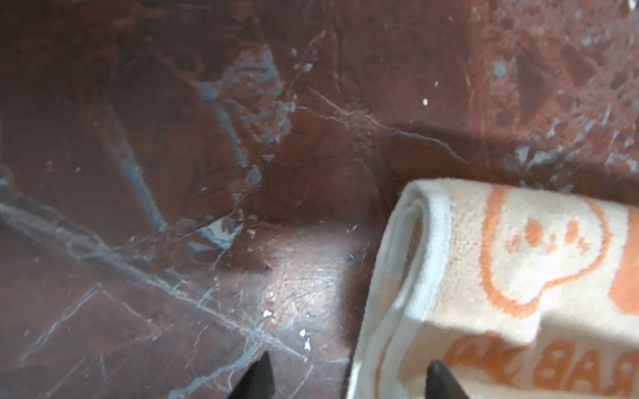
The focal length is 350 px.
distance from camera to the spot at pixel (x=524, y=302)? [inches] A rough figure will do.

approx. 4 inches

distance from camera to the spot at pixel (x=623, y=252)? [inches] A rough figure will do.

approx. 4 inches

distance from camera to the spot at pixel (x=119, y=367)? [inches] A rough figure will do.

approx. 5 inches

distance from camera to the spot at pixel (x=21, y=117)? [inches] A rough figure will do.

approx. 4 inches

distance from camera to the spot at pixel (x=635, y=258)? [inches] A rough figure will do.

approx. 4 inches

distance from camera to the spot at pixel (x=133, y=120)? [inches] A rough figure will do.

approx. 4 inches

